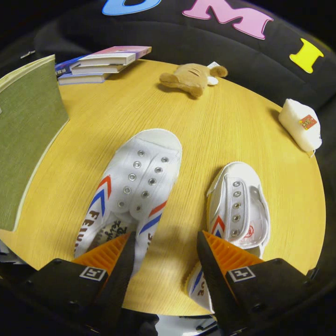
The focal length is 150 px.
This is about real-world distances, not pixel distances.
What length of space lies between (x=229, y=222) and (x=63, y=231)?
0.22 m

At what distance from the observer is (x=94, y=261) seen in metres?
0.08

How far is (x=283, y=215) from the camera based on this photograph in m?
0.22

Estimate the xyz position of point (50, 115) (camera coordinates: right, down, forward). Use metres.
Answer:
(-0.201, -0.105, 0.189)

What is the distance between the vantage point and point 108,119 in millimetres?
270

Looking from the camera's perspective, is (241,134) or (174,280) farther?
(241,134)

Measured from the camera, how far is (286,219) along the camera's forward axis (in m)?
0.22

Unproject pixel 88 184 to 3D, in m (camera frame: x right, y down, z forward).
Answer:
(-0.115, 0.027, 0.200)

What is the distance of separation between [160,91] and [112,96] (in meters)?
0.12

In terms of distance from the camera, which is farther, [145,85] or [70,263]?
[145,85]

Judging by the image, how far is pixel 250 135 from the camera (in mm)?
317

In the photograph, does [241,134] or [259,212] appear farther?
[241,134]

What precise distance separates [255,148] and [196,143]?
0.14 m

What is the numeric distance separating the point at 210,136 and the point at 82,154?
235mm

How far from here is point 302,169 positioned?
30.4 centimetres

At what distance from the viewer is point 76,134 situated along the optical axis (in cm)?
24.2

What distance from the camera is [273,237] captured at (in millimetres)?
199
